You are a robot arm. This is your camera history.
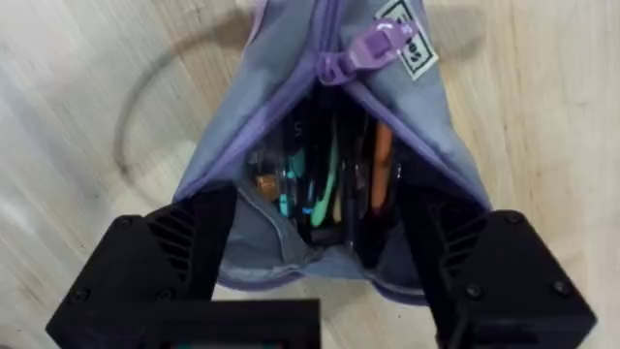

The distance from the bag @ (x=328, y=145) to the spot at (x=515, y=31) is 5.5 inches.
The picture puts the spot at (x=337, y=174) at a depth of 8.8 inches.
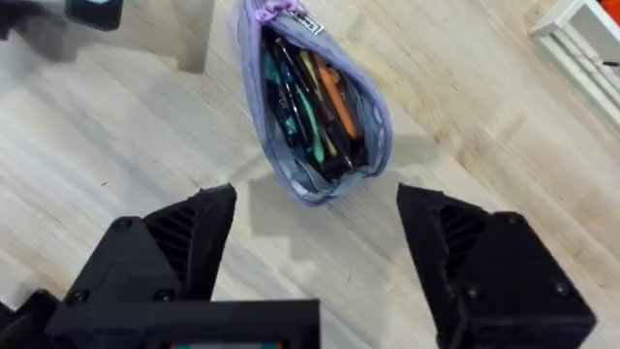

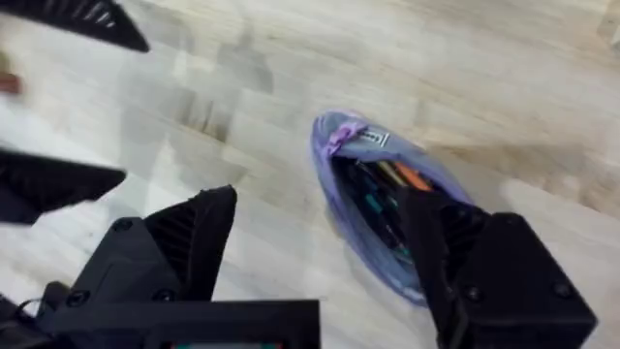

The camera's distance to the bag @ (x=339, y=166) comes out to 13.5 inches.
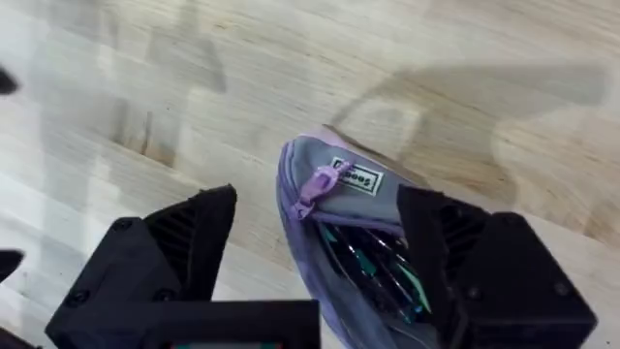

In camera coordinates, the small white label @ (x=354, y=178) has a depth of 10.0 inches.
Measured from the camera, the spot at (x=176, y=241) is 5.6 inches away.
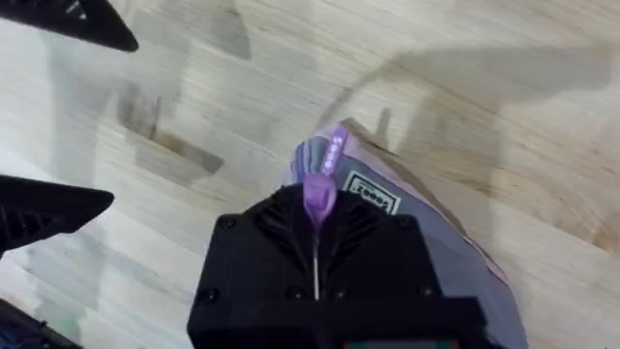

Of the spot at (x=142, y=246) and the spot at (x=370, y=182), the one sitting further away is the spot at (x=142, y=246).
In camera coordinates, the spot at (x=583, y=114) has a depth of 10.5 inches.
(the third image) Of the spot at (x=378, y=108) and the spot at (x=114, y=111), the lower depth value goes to the spot at (x=378, y=108).
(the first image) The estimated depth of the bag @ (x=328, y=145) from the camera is 8.4 inches.
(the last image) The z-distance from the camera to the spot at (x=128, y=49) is 7.8 inches.
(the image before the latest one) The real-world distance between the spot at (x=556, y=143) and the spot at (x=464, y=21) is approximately 4.7 inches.
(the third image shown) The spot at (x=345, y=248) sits 16.4 inches from the camera.
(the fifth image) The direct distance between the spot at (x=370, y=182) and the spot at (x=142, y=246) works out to 11.1 inches.
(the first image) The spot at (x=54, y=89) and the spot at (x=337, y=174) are 7.3 inches apart.
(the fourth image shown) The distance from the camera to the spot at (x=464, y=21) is 11.0 inches.
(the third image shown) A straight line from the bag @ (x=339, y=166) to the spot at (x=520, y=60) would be 8.8 inches long.
